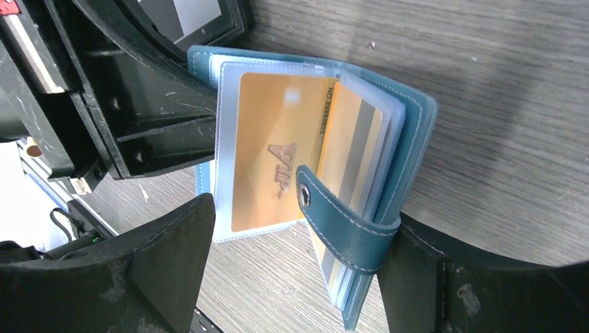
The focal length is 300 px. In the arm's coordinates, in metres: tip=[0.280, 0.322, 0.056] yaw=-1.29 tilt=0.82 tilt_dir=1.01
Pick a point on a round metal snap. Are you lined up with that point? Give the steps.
Round metal snap: at (303, 190)
Going straight down, the gripper lands at: (330, 179)
Error right in the picture ≈ 0.018 m (measured parallel to the ground, though from here the point appears left of the landing spot)
Error up in the picture ≈ 0.015 m (measured parallel to the ground, though from here the point appears below the landing spot)
Picture right, in the arm's axes = (cos(yaw), sin(yaw)) = (cos(-1.29), sin(-1.29)) = (0.277, -0.961)
Picture up, in the arm's axes = (-sin(yaw), cos(yaw)) = (0.961, 0.277)
Move = error right × picture right + error up × picture up = 0.018 × (0.277, -0.961) + 0.015 × (0.961, 0.277) = (0.019, -0.013) m
Goal = tip + move = (0.280, 0.322) + (0.019, -0.013) = (0.299, 0.309) m
Distance to move = √(0.019² + (-0.013)²) = 0.023 m
Lined up (within 0.02 m)? 0.023 ≥ 0.02, so no
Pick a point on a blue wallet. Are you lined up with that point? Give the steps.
Blue wallet: at (356, 237)
Going straight down, the gripper lands at: (330, 179)
Error right in the picture ≈ 0.047 m
Error up in the picture ≈ 0.008 m (measured parallel to the ground, though from here the point appears below the landing spot)
Picture right, in the arm's axes = (cos(yaw), sin(yaw)) = (cos(-1.29), sin(-1.29)) = (0.277, -0.961)
Picture up, in the arm's axes = (-sin(yaw), cos(yaw)) = (0.961, 0.277)
Move = error right × picture right + error up × picture up = 0.047 × (0.277, -0.961) + 0.008 × (0.961, 0.277) = (0.021, -0.043) m
Goal = tip + move = (0.280, 0.322) + (0.021, -0.043) = (0.301, 0.279) m
Distance to move = √(0.021² + (-0.043)²) = 0.048 m
Lined up (within 0.02 m)? 0.048 ≥ 0.02, so no
